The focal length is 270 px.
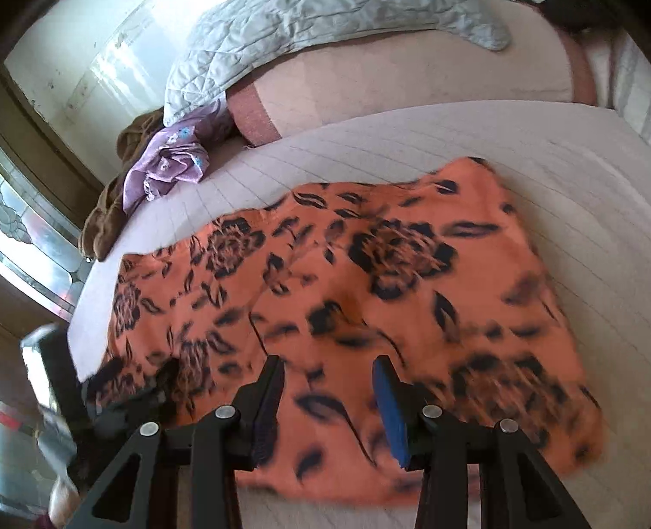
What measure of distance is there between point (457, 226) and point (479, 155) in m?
0.143

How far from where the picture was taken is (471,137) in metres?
0.269

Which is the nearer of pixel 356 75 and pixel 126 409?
pixel 126 409

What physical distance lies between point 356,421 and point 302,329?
0.215 ft

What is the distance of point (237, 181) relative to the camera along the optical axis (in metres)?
0.397

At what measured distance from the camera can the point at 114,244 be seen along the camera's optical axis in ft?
1.692

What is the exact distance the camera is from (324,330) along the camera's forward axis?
15.5cm

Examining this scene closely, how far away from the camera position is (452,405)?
0.371ft

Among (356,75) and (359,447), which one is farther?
(356,75)

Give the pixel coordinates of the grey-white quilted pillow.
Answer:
[304,35]

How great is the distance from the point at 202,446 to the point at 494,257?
0.181 m

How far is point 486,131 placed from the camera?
10.57 inches

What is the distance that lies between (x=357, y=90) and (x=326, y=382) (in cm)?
44.8

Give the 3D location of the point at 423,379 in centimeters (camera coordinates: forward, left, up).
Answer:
(12.8, -5.4, -6.2)

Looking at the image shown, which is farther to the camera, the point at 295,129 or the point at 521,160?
the point at 295,129

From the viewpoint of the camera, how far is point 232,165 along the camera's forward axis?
1.494 feet

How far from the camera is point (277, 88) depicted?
15.77 inches

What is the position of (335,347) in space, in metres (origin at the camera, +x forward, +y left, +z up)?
(0.148, -0.006, -0.048)
